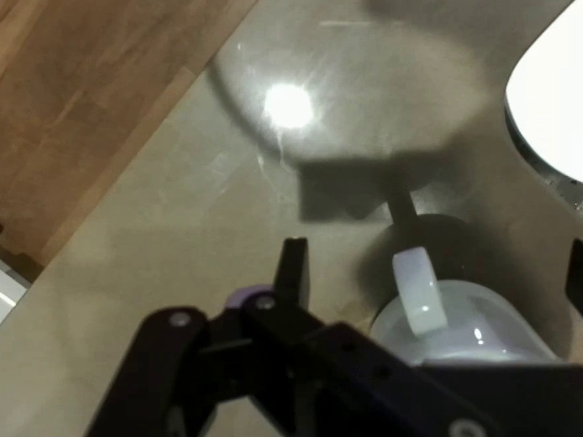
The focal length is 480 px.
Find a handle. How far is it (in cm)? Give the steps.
Pixel: (419, 291)
Opposite edges: (398, 297), (437, 285)
Size in the image = sqrt((437 - 398)^2 + (297 - 285)^2) = 41 px
Real size: about 1.5 cm
Depth = focal length * real size / size in the image = 480 * 1.5 / 41 = 17.6 cm
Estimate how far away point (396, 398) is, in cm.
7.7
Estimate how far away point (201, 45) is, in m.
1.075
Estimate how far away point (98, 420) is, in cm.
7.9
